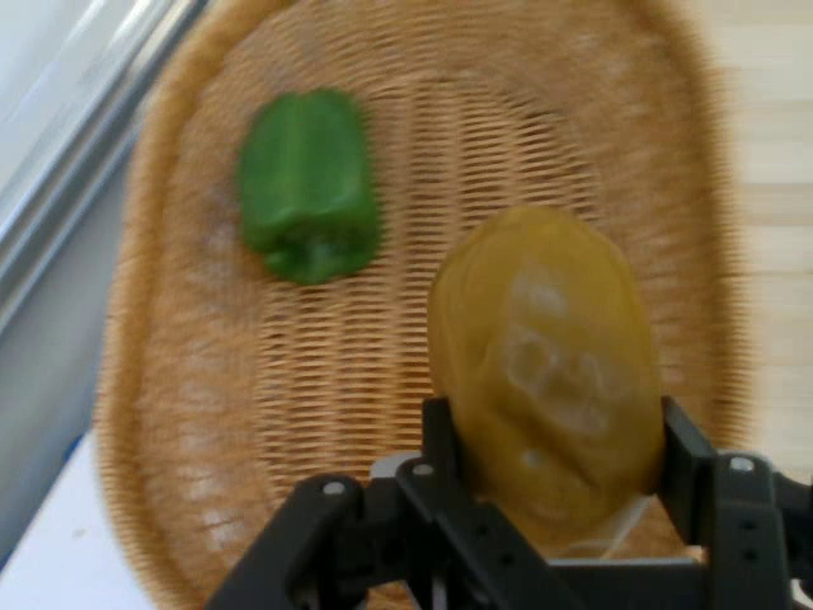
Estimate the green bell pepper's real width, not how big it looks in the image. Give it in cm. Format: JSON -> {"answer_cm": 6.1}
Along whichever side is longest, how long is the green bell pepper in cm? Format: JSON -> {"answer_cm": 9.1}
Seen from the camera, which is farther off, the woven wicker basket or the yellow-brown fruit? Format: JSON -> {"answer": "woven wicker basket"}
Estimate the real-world distance between the yellow-brown fruit seen at (545, 361) and the green bell pepper seen at (310, 186). Give it in cm. Format: JSON -> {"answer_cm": 20.6}
